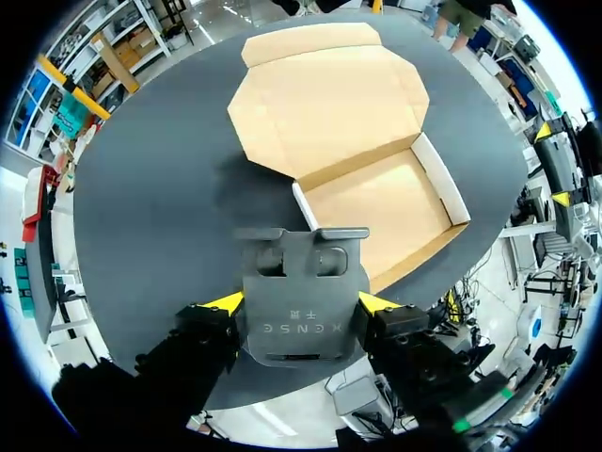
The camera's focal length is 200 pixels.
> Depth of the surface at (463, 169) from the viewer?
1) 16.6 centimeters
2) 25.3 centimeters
2)
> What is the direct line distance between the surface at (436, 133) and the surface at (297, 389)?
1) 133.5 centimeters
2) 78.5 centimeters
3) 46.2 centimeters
3)
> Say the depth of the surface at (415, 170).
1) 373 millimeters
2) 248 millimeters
2)
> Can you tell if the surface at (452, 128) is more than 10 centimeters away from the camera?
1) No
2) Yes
2)
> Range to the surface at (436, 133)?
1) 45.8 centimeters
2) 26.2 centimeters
2)
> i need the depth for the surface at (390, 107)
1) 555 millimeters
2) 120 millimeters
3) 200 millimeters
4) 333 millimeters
3)
